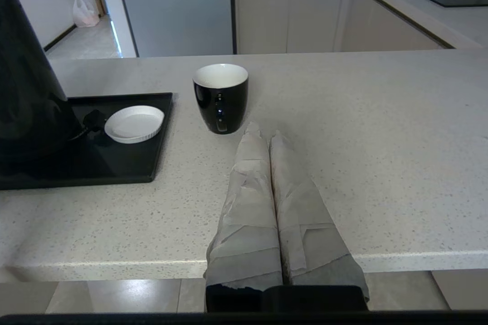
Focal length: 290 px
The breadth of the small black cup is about three inches.
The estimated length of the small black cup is five inches.
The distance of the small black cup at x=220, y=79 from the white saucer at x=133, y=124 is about seven inches.
